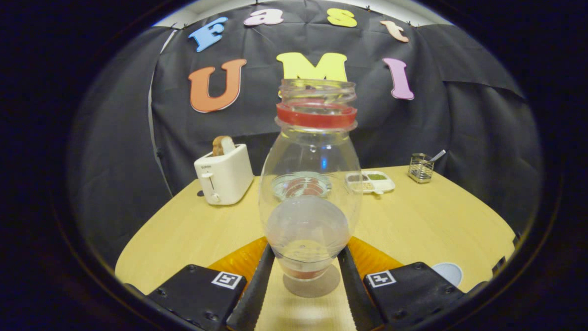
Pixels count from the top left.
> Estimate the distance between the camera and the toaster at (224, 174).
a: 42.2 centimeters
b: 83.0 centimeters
a
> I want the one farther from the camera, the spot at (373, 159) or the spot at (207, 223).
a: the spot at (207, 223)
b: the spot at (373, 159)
b
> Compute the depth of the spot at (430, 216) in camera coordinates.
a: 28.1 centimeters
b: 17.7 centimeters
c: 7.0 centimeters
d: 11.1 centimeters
a
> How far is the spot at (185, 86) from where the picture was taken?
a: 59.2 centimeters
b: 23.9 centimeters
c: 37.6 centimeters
a
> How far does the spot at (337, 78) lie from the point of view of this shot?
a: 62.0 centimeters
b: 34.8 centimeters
a
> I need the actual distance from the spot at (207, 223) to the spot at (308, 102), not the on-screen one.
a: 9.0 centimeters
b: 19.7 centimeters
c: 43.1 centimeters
c
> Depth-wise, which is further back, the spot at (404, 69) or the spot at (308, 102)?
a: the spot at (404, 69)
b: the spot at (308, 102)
a
